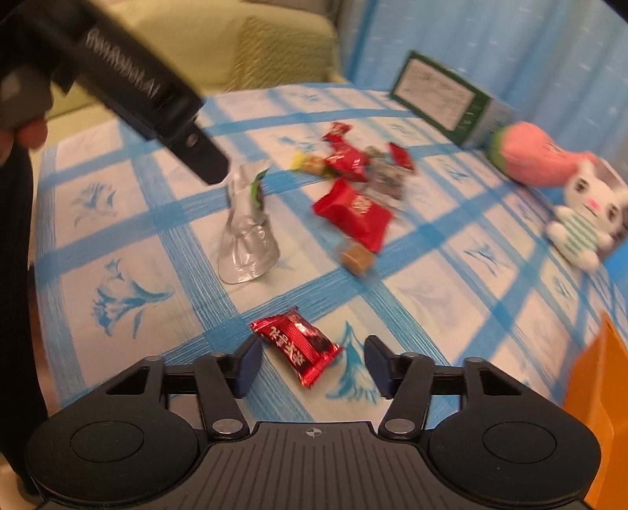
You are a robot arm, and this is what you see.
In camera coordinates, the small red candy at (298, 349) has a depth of 16.2 cm.
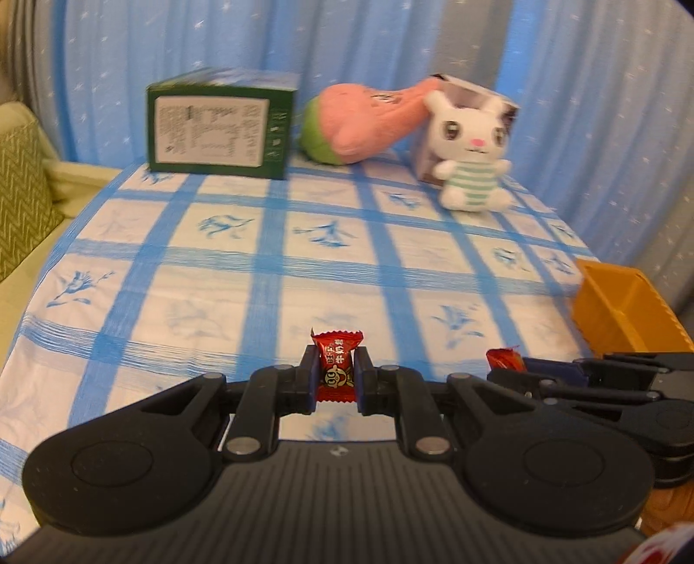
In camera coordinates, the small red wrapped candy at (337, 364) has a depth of 14.3 cm.
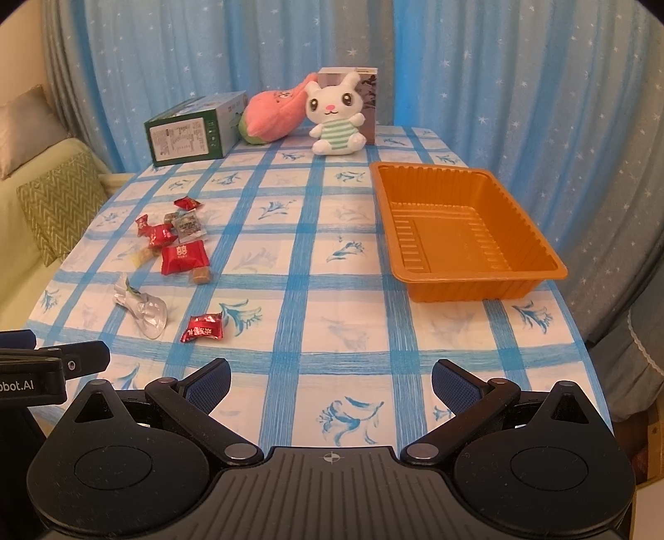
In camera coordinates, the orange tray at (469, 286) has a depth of 31.5 cm.
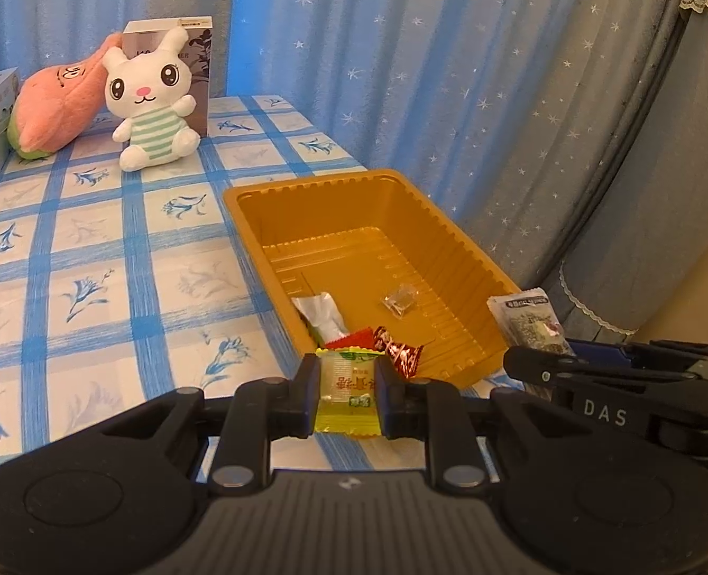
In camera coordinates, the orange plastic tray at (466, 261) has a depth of 38.6 cm.
